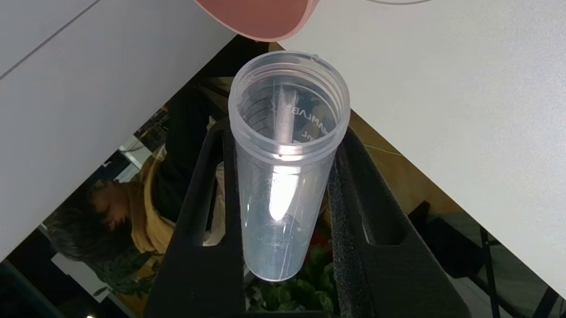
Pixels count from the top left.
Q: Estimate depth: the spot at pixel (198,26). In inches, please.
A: 24.3 in
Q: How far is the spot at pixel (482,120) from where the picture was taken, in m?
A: 0.295 m
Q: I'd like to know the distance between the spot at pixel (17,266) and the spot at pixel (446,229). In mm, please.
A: 3240 mm
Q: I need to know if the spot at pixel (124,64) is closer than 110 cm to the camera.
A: yes
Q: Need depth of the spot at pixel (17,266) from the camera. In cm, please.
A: 294.6 cm
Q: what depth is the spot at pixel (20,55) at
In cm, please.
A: 33.1 cm
